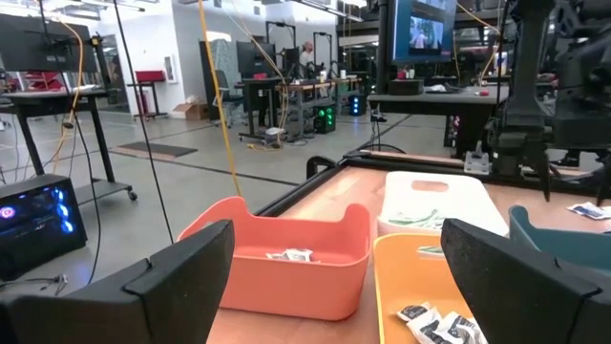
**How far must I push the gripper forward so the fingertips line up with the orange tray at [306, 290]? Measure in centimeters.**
About 14 centimeters

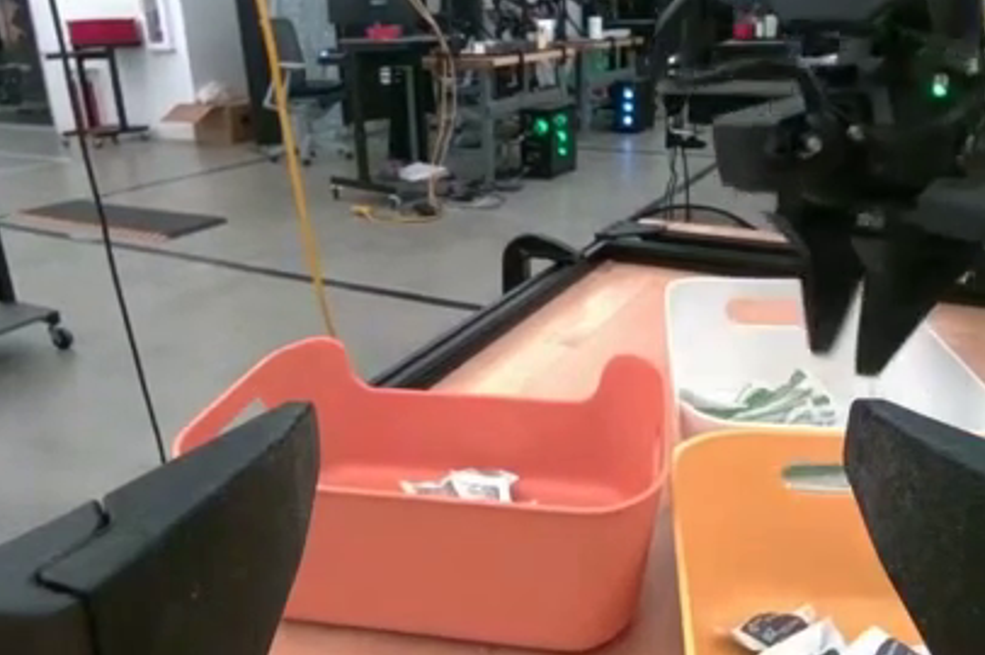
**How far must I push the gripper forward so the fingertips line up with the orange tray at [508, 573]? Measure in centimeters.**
About 15 centimeters

